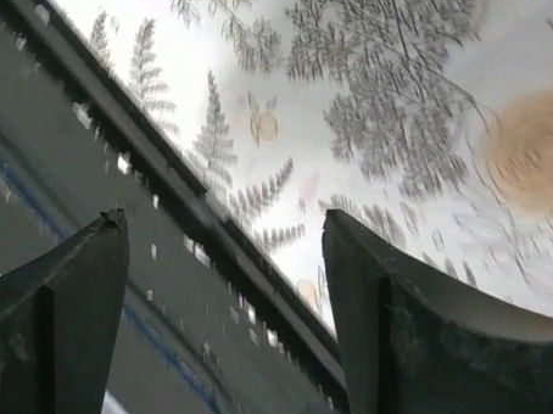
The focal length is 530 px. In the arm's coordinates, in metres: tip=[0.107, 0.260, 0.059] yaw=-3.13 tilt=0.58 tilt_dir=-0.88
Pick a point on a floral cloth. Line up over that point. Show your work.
Floral cloth: at (418, 39)
Going straight down, the gripper lands at: (279, 148)
Offset right in the image ≈ 0.042 m
Offset up in the image ≈ 0.043 m
Image right, in the arm's axes = (cos(yaw), sin(yaw)) = (cos(-3.13), sin(-3.13)) = (-1.000, -0.012)
Image up, in the arm's axes = (-sin(yaw), cos(yaw)) = (0.012, -1.000)
Move = offset right * image right + offset up * image up = 0.042 * (-1.000, -0.012) + 0.043 * (0.012, -1.000) = (-0.041, -0.044) m
New position = tip + move = (0.107, 0.260) + (-0.041, -0.044) = (0.066, 0.216) m
Length of the move = sqrt((-0.041)^2 + (-0.044)^2) = 0.060 m
Lined up before the move (within 0.02 m)? 0.060 >= 0.02, so no
